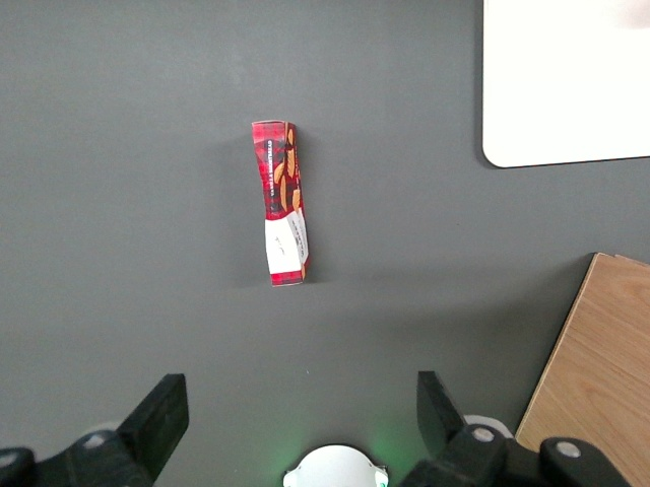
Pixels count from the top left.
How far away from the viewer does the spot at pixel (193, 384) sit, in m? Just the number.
0.669

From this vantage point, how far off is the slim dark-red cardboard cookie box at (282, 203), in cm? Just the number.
51.7

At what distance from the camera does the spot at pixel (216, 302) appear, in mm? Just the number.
637

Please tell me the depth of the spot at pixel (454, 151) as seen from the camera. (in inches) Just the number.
22.9

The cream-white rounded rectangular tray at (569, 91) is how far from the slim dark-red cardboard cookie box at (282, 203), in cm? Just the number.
44.0

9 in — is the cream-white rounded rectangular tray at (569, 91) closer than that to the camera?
no

